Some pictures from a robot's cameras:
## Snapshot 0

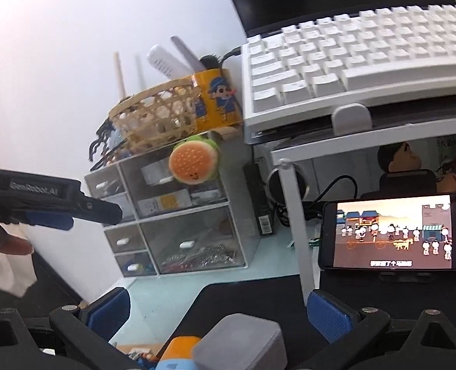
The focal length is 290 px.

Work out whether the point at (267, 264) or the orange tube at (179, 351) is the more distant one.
The point at (267, 264).
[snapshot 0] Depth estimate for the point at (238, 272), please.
15 inches.
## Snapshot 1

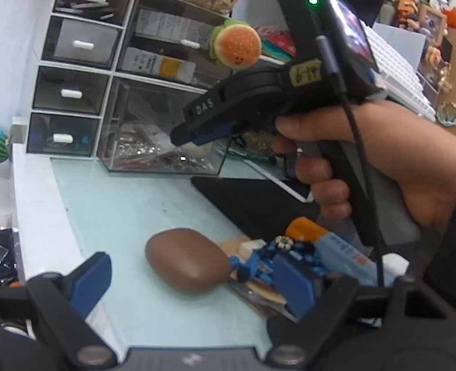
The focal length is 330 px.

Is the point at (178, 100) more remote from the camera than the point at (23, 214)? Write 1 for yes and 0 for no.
1
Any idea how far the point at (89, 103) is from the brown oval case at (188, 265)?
8 inches.
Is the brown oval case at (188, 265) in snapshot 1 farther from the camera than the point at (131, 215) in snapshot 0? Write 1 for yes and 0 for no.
0
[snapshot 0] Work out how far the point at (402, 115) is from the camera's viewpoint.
7 inches.
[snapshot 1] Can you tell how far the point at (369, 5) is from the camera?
24 inches.
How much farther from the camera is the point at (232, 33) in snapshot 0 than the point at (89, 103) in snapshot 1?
6 inches.
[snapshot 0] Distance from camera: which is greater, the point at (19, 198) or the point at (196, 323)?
The point at (196, 323).
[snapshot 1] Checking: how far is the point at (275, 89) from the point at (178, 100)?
7 inches.
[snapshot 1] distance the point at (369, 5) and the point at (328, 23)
23 inches.
